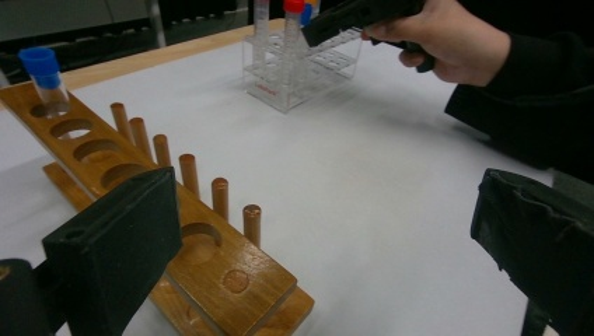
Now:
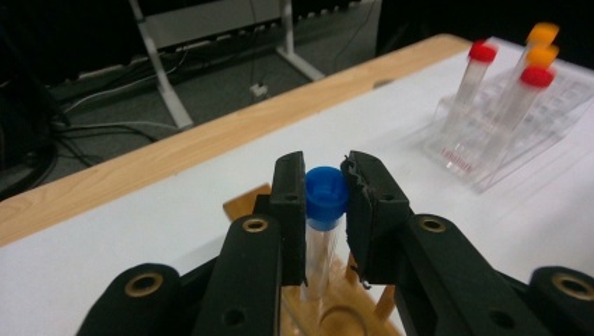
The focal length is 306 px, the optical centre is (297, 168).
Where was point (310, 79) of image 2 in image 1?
hidden
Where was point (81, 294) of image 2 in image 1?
out of view
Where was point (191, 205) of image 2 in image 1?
out of view
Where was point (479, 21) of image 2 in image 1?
hidden
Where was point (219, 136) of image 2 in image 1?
hidden
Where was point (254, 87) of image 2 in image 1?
hidden
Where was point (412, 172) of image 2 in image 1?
[233, 104]
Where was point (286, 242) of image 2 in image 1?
on the gripper
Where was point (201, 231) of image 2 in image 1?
[0, 161]
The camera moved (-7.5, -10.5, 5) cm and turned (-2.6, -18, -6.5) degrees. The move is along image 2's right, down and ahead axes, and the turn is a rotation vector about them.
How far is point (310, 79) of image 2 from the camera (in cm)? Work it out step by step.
Match in image 1: hidden, so can't triangulate
Estimated depth ≈ 166.2 cm
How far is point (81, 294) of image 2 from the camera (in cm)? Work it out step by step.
Match in image 1: out of view, so can't triangulate
Estimated depth ≈ 25.0 cm
